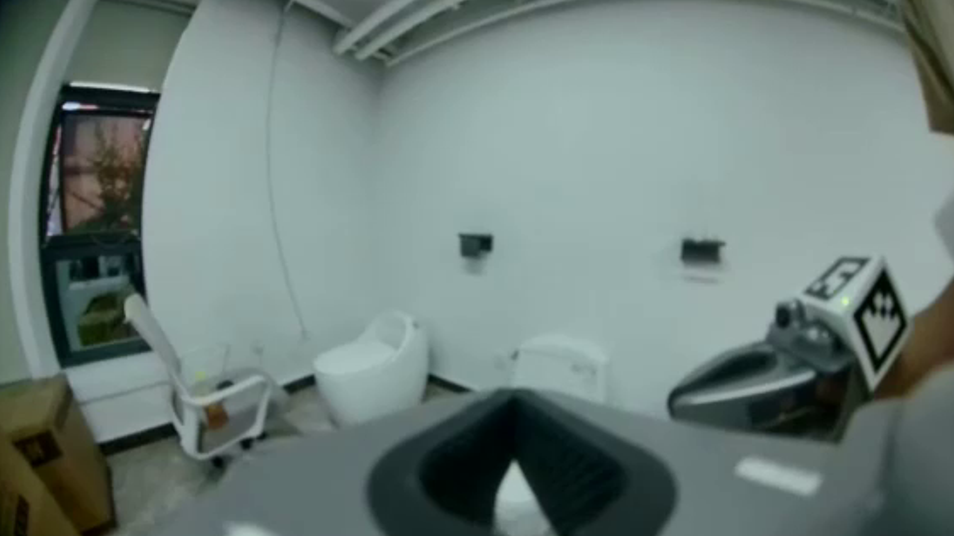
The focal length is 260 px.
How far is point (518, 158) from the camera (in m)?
1.303
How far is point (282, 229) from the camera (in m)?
1.299
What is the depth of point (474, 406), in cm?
9.4
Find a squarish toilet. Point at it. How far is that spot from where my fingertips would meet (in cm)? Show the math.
Where the fingertips would meet: pixel (527, 382), depth ≈ 11.0 cm
Squarish toilet: pixel (559, 363), depth ≈ 98.6 cm
Forward = object depth - fingertip depth = 98.6 - 11.0 = 87.6 cm
Right of the fingertips ≈ 19.0 cm
Down from the fingertips ≈ 34.6 cm
Total distance = √(forward² + right² + down²) = √(87.6² + 19.0² + 34.6²) = 96.1 cm
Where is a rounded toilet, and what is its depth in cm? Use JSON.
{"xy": [374, 370], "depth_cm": 113.1}
